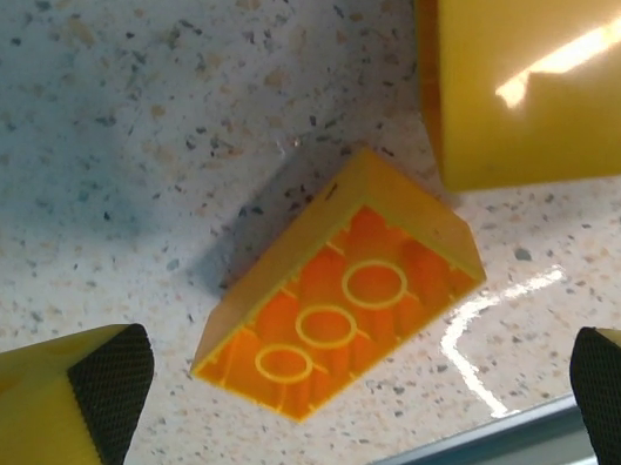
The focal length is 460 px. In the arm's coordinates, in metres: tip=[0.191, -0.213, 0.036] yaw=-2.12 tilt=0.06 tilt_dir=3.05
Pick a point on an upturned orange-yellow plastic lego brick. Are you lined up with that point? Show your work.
Upturned orange-yellow plastic lego brick: at (344, 289)
Where the gripper would land: (360, 327)
Offset right in the picture ≈ -0.004 m
Offset up in the picture ≈ 0.012 m
Picture right, in the arm's axes = (cos(yaw), sin(yaw)) = (cos(-2.12), sin(-2.12)) = (-0.522, -0.853)
Picture up, in the arm's axes = (-sin(yaw), cos(yaw)) = (0.853, -0.522)
Move = offset right × picture right + offset up × picture up = -0.004 × (-0.522, -0.853) + 0.012 × (0.853, -0.522) = (0.012, -0.003) m
Goal = tip + move = (0.191, -0.213) + (0.012, -0.003) = (0.203, -0.216) m
Length of the move = √(0.012² + (-0.003)²) = 0.012 m
Lined up (within 0.02 m)? 0.012 < 0.02, so yes
